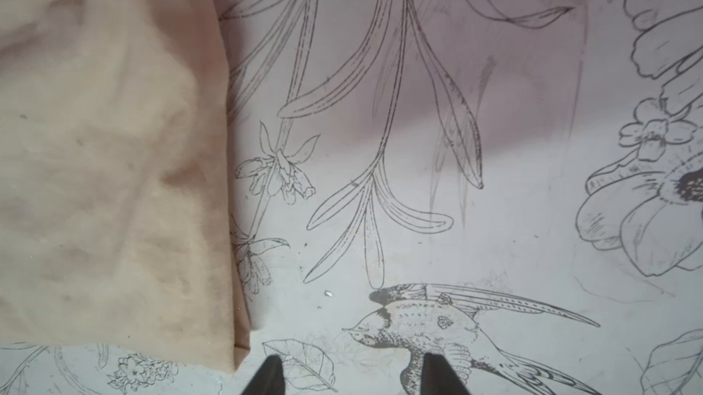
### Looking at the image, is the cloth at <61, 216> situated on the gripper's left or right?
Left

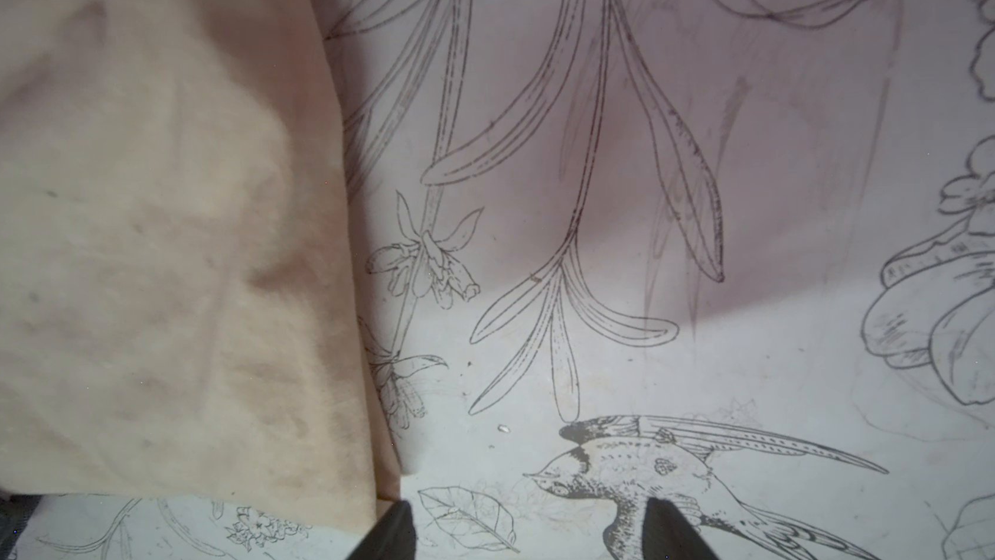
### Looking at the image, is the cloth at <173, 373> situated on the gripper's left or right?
Left

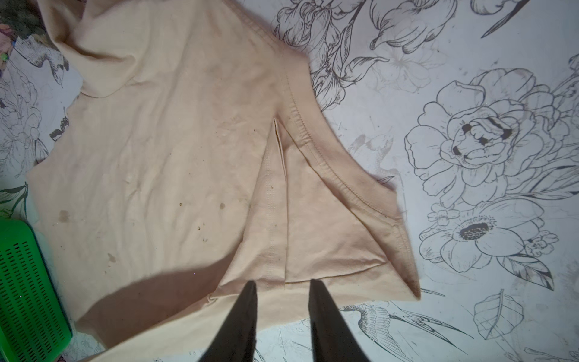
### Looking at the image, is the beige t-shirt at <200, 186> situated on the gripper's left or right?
Left

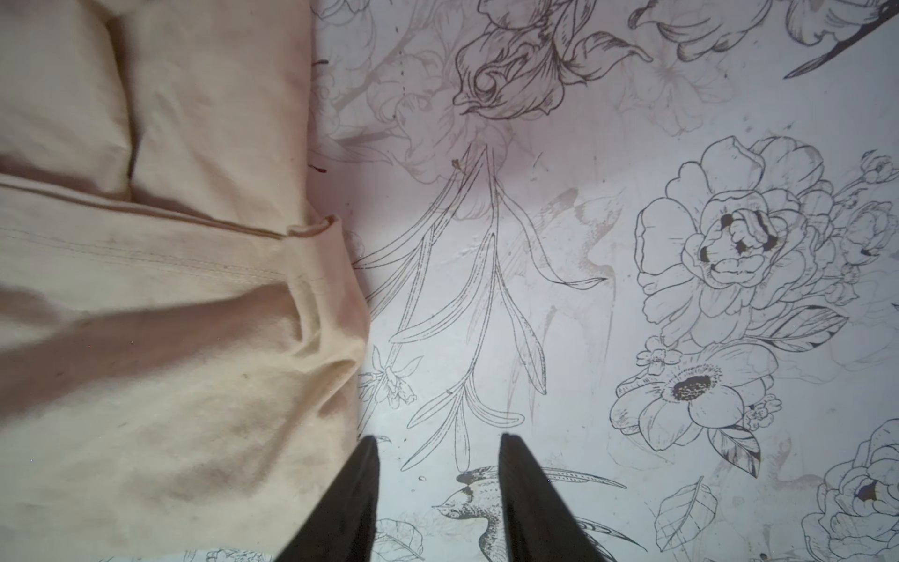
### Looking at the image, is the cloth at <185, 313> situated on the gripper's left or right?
Left

